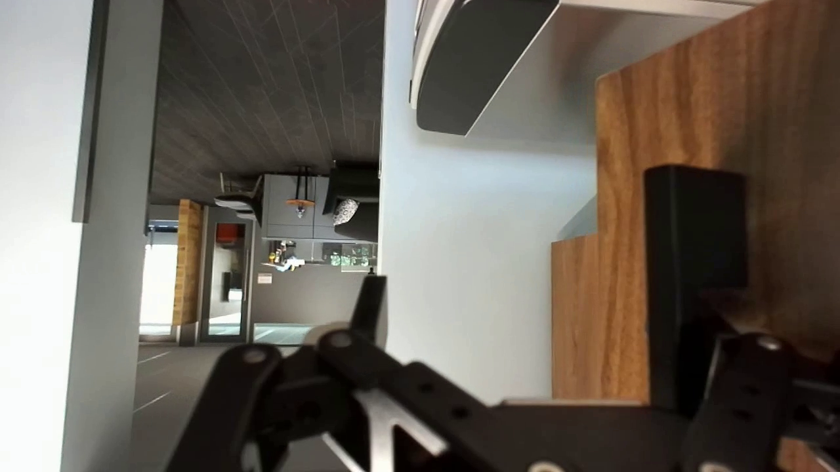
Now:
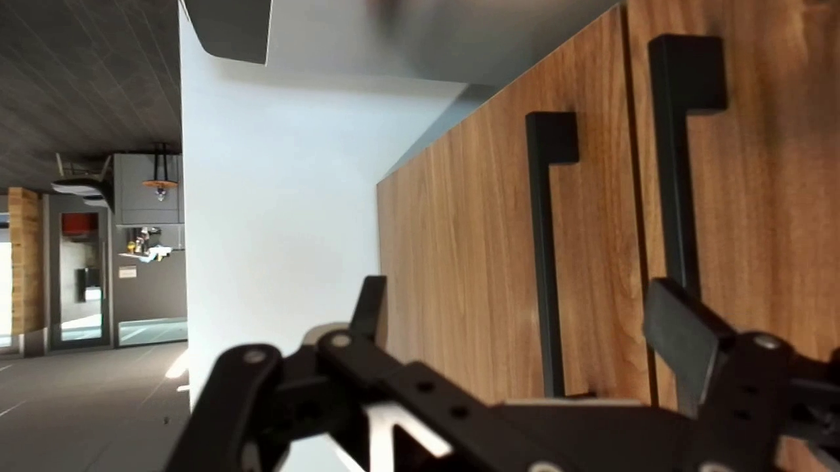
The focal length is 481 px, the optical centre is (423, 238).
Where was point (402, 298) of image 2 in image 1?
[581, 362]
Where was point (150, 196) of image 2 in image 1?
[291, 213]
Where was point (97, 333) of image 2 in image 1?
[236, 330]
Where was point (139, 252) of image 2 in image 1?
[277, 262]
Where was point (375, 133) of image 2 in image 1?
[550, 192]
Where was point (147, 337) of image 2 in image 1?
[276, 338]
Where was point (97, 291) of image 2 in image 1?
[238, 293]
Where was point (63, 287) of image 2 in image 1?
[213, 287]
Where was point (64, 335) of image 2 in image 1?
[210, 330]
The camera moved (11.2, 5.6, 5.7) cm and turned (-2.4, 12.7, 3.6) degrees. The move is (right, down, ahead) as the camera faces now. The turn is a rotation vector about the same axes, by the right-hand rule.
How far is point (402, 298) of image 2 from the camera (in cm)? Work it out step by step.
Same point in image 1: (581, 362)
Lens distortion: small
With the camera's turn undone = (581, 362) rotated by (2.4, -12.7, -3.6) degrees = (475, 329)
Shift in x = 475 - 402 = 73 px
Pixels from centre = 475 - 423 = 52 px
Depth = (focal length · move right - pixels from centre · move ahead) / shift = (481 · 11.2 - 52 · 5.7) / 73 = (5387.2 - 296.4) / 73 = 5090.8 / 73 = 69.7 cm
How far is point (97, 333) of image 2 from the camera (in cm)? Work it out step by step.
Same point in image 1: (236, 330)
Lens distortion: small
With the camera's turn undone = (236, 330) rotated by (2.4, -12.7, -3.6) degrees = (108, 335)
Shift in x = 108 - 97 = 11 px
Pixels from centre = 108 - 423 = -315 px
Depth = (focal length · move right - pixels from centre · move ahead) / shift = (481 · 11.2 - (-315) · 5.7) / 11 = (5387.2 - (-1795.5)) / 11 = 7182.7 / 11 = 653.0 cm
